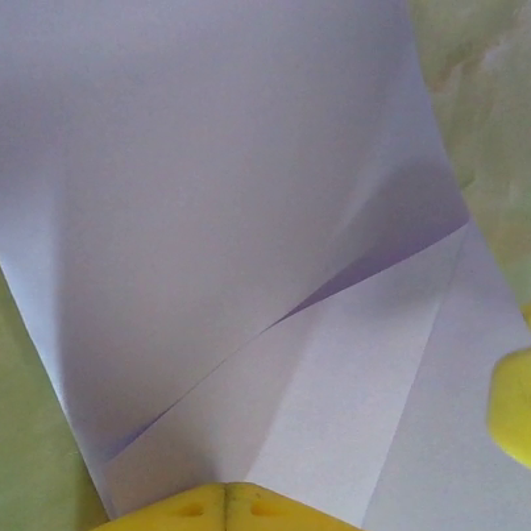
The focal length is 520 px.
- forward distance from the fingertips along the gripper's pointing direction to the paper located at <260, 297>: 1.6 centimeters
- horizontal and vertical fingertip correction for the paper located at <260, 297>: 0.6 centimeters right and 2.9 centimeters up
